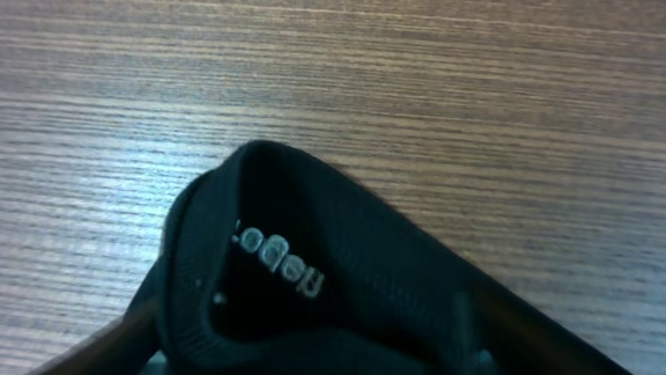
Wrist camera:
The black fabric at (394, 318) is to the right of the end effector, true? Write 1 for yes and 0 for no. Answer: 1
